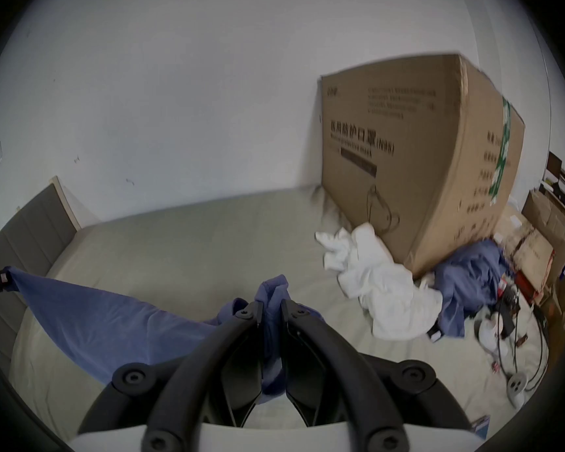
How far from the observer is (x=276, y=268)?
0.463 m

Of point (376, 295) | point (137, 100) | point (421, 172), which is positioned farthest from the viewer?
point (137, 100)

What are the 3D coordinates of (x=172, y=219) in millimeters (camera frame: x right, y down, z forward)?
(-460, -26, 691)

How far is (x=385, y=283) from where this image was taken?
344 millimetres

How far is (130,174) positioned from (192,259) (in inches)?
23.84

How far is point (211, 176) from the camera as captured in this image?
2.528ft

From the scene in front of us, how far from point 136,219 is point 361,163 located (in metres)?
0.976

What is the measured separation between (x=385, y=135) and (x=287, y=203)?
1.498ft

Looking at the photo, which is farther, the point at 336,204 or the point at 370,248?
the point at 336,204

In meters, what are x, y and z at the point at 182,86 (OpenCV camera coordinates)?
(-0.386, -0.546, 0.522)

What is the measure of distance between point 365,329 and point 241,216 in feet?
1.756

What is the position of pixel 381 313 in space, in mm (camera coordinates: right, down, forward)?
(192, 170, 303)

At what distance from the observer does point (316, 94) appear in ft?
2.085

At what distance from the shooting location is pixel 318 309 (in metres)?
0.361

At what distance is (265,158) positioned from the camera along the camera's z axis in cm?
76.9

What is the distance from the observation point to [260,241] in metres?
0.553

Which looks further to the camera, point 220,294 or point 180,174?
point 180,174

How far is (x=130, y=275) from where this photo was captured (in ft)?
1.430

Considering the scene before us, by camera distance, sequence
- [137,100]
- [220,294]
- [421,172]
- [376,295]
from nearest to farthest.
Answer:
[421,172] < [376,295] < [220,294] < [137,100]

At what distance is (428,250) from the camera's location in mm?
321

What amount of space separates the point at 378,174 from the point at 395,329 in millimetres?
357

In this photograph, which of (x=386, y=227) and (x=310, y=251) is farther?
(x=310, y=251)

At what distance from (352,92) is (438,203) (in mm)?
397
